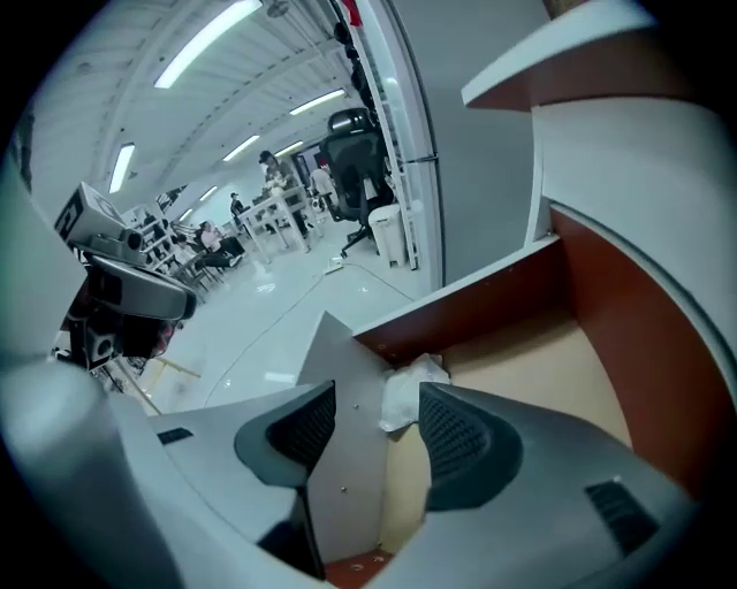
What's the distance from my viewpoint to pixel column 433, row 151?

1.2 ft.

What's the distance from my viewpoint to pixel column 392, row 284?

4.0 ft.

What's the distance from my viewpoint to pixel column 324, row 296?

4.4 ft.

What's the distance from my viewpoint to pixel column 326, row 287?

4.7 ft.

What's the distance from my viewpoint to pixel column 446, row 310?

0.6 ft.

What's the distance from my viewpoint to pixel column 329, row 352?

0.7 ft.

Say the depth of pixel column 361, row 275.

4.6 ft.

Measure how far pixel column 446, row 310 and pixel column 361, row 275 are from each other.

4.1 ft.

